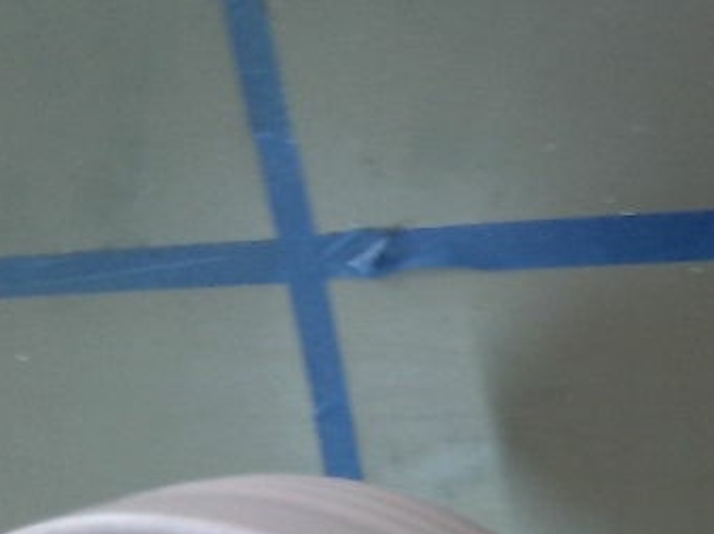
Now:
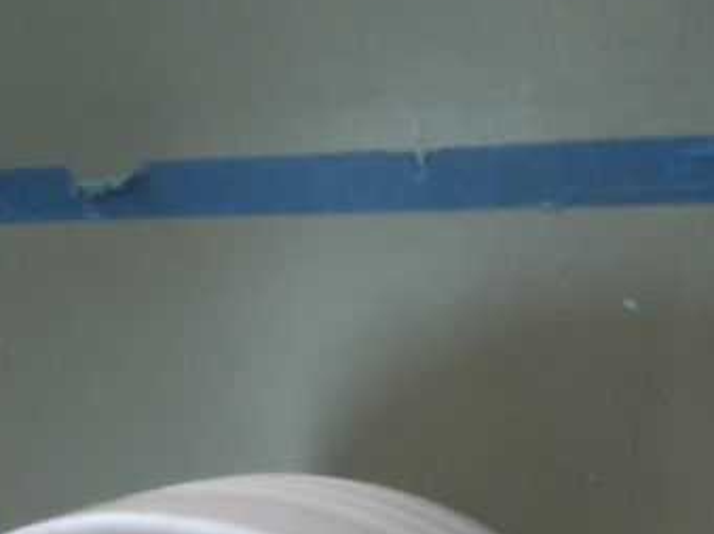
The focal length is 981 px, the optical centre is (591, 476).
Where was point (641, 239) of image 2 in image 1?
[16, 318]
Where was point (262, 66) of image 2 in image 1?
out of view
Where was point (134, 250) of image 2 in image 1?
out of view
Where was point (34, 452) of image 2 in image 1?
out of view
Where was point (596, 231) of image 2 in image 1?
out of view
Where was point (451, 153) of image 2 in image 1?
out of view
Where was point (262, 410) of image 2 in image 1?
out of view
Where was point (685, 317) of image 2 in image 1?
[52, 365]
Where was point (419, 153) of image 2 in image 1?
out of view
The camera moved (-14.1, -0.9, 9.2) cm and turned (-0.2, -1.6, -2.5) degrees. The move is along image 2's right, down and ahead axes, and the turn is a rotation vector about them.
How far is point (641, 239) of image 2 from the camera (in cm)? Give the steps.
In image 1: (16, 318)
Lens distortion: small
Corrected for the turn = (16, 318) rotated by (0.2, 1.6, 2.5) degrees = (59, 293)
Shift in x = 59 − 641 = -582 px
Pixels from centre = 59 − 591 = -532 px
Depth = (focal length × move right − pixels from centre × move ahead) / shift = (981 × (-14.1) − (-532) × 9.2) / (-582) = (-13832.1 − (-4894.4)) / (-582) = -8937.7 / (-582) = 15.4 cm
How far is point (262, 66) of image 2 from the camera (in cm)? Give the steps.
In image 1: out of view, so can't triangulate
Estimated depth ≈ 16.0 cm
